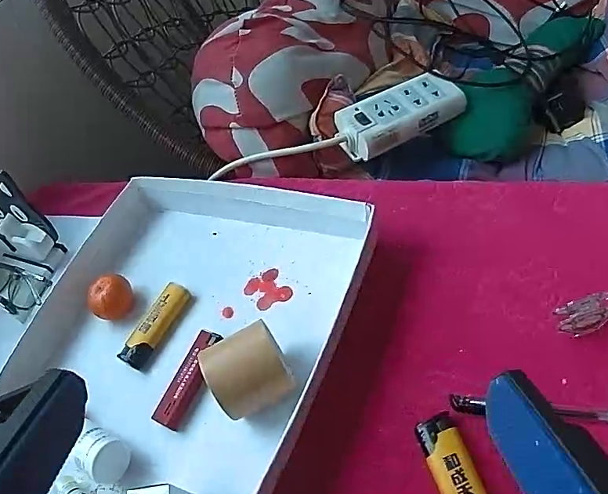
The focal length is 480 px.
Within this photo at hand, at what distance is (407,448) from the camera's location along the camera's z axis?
28.0 cm

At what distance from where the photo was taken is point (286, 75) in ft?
1.516

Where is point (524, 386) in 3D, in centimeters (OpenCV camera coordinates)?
(5.0, 3.2, 9.9)

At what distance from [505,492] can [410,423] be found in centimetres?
7.7

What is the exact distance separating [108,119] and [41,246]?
13.54 inches

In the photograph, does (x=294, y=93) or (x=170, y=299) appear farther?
(x=294, y=93)

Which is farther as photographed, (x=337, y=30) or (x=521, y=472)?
(x=337, y=30)

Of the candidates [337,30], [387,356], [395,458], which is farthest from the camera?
[337,30]

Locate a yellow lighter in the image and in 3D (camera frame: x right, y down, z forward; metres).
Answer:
(458, 477), at (0.090, 0.134, 0.247)

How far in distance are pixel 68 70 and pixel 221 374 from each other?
582 millimetres

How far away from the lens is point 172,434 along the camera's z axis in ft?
1.067

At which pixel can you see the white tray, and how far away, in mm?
(283, 444), 269 mm

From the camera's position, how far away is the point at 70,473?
32.2 centimetres

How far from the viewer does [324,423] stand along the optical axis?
0.306 metres

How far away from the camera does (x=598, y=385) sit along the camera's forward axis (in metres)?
0.261

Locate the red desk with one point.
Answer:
(564, 250)

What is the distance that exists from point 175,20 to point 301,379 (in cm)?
48.8

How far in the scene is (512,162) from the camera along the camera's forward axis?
1.459ft

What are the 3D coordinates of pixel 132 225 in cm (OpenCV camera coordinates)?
(-17.3, -2.1, 46.6)

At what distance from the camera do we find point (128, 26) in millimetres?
511
